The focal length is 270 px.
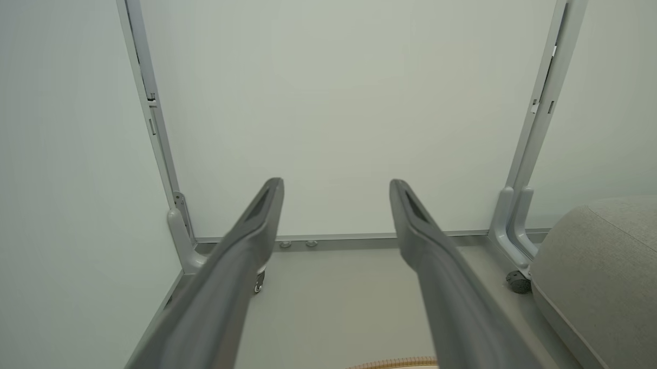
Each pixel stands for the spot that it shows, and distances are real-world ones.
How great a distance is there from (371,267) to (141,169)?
24.62 inches

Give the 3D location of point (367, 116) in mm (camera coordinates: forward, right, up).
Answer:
(647, 96, 168)

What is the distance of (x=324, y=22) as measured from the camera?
548 millimetres

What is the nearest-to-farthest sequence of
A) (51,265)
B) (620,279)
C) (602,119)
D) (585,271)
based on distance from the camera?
1. (51,265)
2. (620,279)
3. (585,271)
4. (602,119)

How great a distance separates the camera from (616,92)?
0.652 meters

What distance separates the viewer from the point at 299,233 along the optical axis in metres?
0.792

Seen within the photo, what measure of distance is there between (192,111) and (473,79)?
0.672m

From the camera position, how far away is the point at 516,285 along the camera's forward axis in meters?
0.701

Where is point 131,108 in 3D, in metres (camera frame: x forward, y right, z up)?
(0.460, -0.353, 0.136)

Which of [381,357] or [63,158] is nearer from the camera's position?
[63,158]

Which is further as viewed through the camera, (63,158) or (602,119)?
(602,119)

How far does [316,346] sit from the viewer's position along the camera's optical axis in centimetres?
58.3

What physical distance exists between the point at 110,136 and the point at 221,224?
1.293 feet

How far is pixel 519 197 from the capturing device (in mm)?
774

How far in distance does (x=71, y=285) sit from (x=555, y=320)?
2.834ft

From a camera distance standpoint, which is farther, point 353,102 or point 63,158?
point 353,102

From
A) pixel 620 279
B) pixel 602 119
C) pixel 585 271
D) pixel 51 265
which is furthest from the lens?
pixel 602 119

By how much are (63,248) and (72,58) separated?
0.259 metres

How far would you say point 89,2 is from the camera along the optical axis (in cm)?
35.7

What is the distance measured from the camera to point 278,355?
1.844 feet

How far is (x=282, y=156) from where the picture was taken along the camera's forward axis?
0.676 meters

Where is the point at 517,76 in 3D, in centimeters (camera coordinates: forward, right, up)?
(62.9, 46.5, 26.5)

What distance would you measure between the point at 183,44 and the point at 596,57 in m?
0.977
